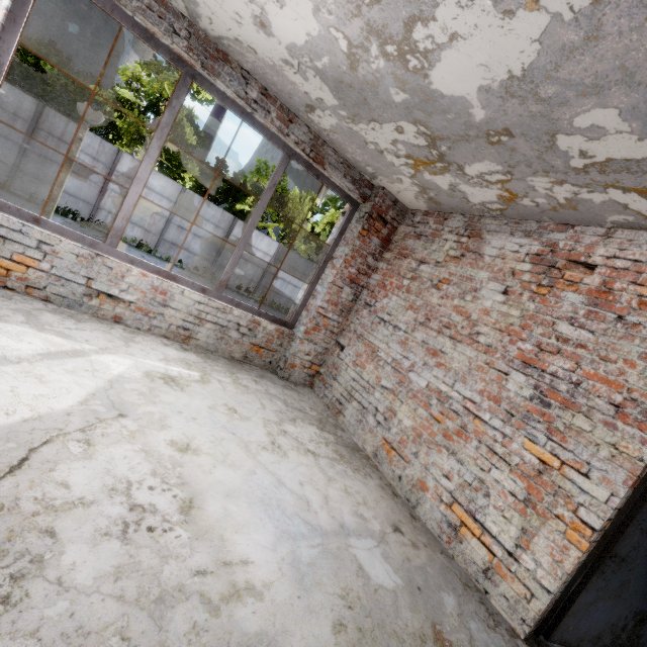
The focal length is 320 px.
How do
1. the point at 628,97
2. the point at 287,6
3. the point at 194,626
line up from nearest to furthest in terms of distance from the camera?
the point at 194,626, the point at 628,97, the point at 287,6

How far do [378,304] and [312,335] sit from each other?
42.9 inches

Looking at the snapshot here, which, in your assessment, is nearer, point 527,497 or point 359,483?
point 527,497

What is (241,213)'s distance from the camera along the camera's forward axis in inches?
872

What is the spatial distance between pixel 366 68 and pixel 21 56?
20.0 m

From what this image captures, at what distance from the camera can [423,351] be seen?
386cm

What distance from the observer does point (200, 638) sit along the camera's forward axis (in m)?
1.38

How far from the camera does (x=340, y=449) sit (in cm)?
374

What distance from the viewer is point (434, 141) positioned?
2975mm

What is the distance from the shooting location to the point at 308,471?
2977 millimetres

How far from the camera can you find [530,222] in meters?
3.41

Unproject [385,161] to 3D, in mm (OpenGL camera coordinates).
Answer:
(741, 1934, -3855)

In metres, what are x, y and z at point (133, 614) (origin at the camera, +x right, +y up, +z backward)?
(-0.78, -1.20, -1.34)

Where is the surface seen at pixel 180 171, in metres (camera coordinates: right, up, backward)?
(-7.79, 8.28, -17.61)

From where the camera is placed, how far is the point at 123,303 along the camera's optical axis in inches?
148

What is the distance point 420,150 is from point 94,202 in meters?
16.8

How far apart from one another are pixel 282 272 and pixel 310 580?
19.2m

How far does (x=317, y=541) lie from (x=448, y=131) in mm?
3358

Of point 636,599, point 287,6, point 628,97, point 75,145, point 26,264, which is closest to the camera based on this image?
point 628,97

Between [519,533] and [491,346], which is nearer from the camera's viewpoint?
[519,533]

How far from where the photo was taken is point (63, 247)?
10.9 ft

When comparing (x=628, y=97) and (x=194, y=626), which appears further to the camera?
(x=628, y=97)

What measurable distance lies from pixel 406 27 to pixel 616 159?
1602mm
